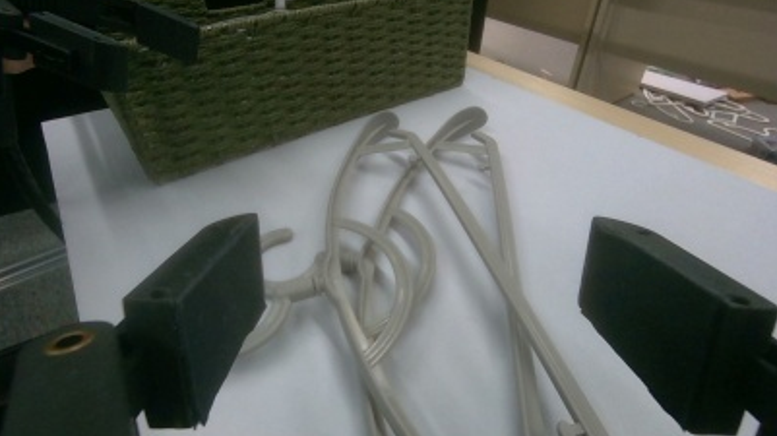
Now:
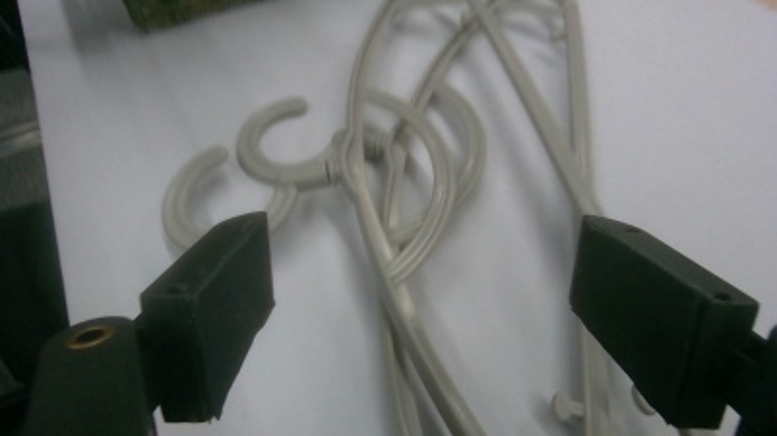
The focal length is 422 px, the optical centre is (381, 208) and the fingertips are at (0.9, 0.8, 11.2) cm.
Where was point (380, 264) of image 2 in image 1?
[359, 351]
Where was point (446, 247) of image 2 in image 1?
[410, 336]
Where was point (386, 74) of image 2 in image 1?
[354, 205]
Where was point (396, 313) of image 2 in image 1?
[374, 388]
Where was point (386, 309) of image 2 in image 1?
[366, 386]
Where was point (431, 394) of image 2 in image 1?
out of view
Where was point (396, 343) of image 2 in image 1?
[375, 413]
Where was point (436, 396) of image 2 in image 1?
out of view
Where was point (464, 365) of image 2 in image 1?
[432, 428]
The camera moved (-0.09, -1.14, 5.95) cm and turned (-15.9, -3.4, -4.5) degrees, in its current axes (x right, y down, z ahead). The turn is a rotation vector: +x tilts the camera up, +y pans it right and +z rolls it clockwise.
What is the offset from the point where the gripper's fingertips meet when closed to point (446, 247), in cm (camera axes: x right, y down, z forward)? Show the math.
In image 1: (410, 336)
Lens distortion: small
With the camera's turn undone = (410, 336) rotated by (15.9, 3.4, 4.5) degrees = (428, 218)
Shift in y = 218 - 247 = -29 px
Pixels from centre = 218 - 208 = 10 px
Depth = (focal length * move down - pixels from centre * move ahead) / shift = (422 * (-1.14) - 10 * 5.95) / (-29) = (-481.08 - 59.5) / (-29) = -540.58 / (-29) = 18.6 cm
Right of the camera = (x - centre x) * depth / focal length = (446 - 381) * 18.6 / 422 = 2.9 cm
Down from the camera = (y - centre y) * depth / focal length = (247 - 208) * 18.6 / 422 = 1.7 cm
Offset = (right, down, depth) - fingertips = (2.9, 1.7, 18.6) - (0.9, 0.8, 11.2) = (2.0, 0.9, 7.4) cm
Would the fingertips close on that exact spot? no
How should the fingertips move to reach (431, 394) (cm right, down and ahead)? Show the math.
In image 1: out of view, so can't triangulate
Estimated depth ≈ 15.1 cm
Right of the camera = (x - centre x) * depth / focal length = (431 - 381) * 15.1 / 422 = 1.8 cm
Down from the camera = (y - centre y) * depth / focal length = (394 - 208) * 15.1 / 422 = 6.7 cm
Offset = (right, down, depth) - fingertips = (1.8, 6.7, 15.1) - (0.9, 0.8, 11.2) = (0.9, 5.9, 3.9) cm
Would the fingertips close on that exact spot? no
